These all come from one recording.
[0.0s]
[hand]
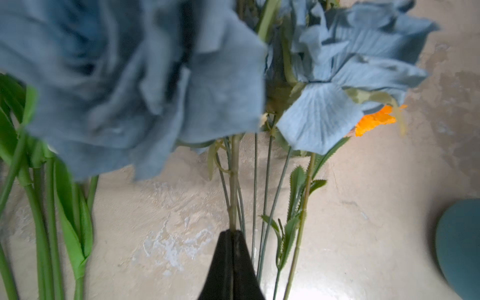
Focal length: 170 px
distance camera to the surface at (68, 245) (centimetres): 15
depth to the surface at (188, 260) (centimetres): 16
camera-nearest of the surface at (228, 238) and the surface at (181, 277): surface at (228, 238)
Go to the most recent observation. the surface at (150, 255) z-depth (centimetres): 16
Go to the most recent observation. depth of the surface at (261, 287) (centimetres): 16
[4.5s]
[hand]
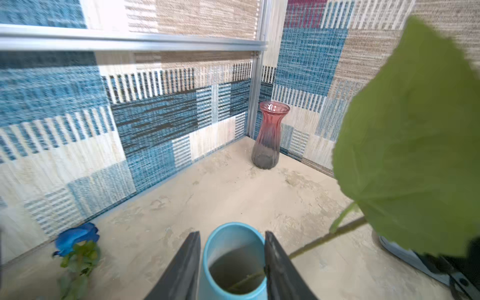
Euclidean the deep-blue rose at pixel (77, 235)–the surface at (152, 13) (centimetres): 47
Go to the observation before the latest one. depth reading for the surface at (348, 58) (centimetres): 8
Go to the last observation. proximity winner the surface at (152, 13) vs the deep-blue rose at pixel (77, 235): deep-blue rose at pixel (77, 235)
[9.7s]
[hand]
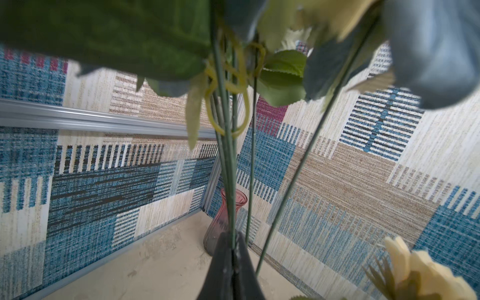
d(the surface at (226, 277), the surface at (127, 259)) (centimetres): 58
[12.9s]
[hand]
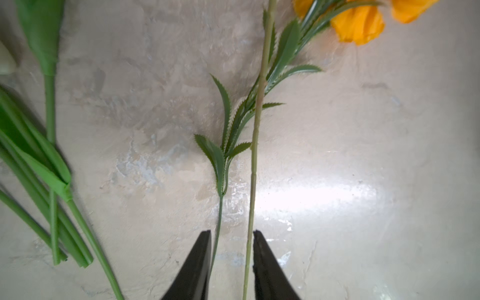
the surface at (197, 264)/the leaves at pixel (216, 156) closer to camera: surface at (197, 264)
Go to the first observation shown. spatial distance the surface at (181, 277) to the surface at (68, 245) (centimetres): 10
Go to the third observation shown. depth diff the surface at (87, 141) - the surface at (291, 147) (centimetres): -30
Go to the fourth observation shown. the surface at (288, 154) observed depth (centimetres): 13
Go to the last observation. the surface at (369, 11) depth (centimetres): 9
